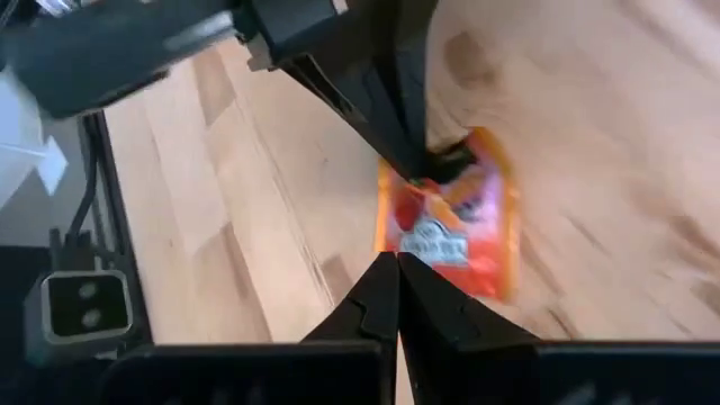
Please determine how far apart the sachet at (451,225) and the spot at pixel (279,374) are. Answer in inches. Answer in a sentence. The spot at pixel (279,374) lies at a distance from the sachet at (451,225) of about 4.8 in.
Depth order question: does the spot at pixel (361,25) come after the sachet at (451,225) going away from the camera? No
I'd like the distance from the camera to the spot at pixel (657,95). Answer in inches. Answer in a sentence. In camera coordinates, the spot at pixel (657,95) has a depth of 4.9 in.
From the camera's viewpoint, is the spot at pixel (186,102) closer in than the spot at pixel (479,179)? No
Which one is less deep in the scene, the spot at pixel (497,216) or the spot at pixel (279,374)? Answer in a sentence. Looking at the spot at pixel (497,216) and the spot at pixel (279,374), the camera sits closer to the spot at pixel (279,374).
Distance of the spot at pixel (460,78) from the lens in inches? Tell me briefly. The depth of the spot at pixel (460,78) is 6.3 in.
